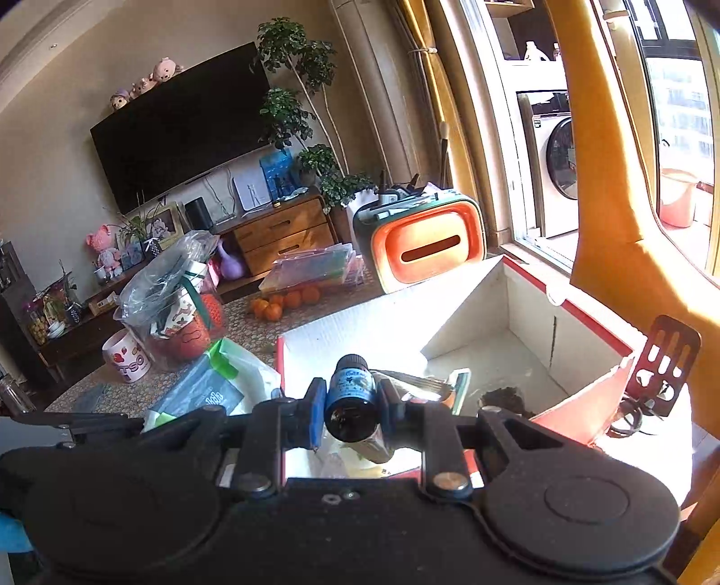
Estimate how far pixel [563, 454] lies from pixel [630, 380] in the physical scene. Somewhere around 0.270 meters.
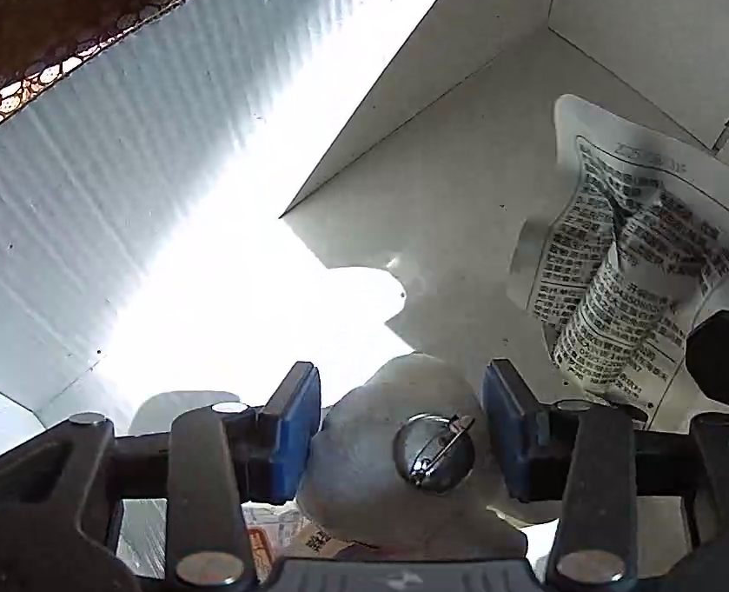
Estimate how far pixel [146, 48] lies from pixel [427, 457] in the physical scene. Somewhere around 0.113 meters.
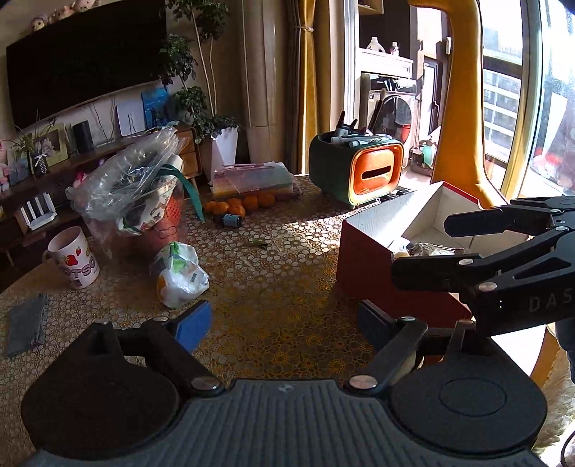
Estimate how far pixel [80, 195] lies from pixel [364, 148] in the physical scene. Somewhere around 0.532 meters.
